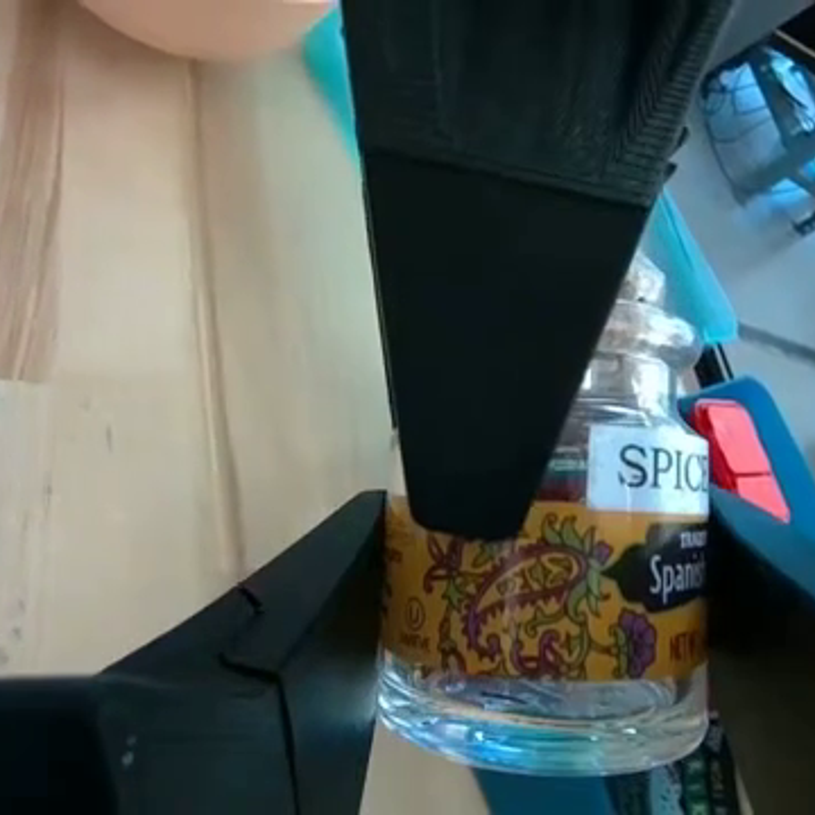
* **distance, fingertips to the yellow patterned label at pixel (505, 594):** 0.031 metres
